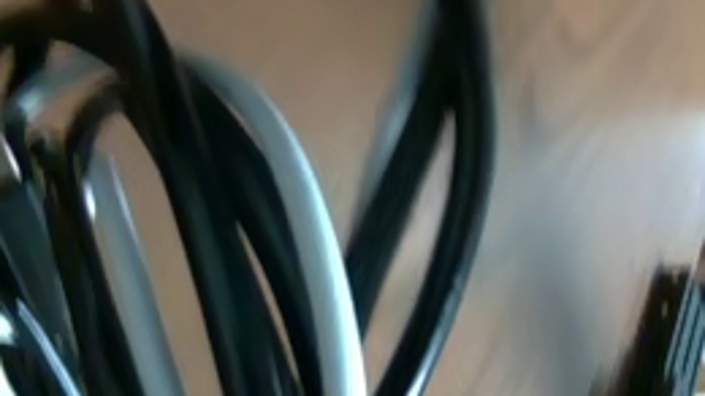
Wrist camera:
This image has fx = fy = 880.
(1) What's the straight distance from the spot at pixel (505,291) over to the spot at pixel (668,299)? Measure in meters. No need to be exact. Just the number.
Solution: 0.24
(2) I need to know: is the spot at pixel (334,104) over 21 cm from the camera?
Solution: yes
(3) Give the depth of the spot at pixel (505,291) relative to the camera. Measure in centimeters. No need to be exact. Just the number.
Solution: 40
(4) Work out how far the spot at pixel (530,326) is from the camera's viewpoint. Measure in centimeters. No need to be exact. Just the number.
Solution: 42
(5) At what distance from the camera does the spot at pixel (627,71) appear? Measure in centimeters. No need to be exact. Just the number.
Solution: 59
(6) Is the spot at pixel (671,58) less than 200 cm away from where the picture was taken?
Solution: yes
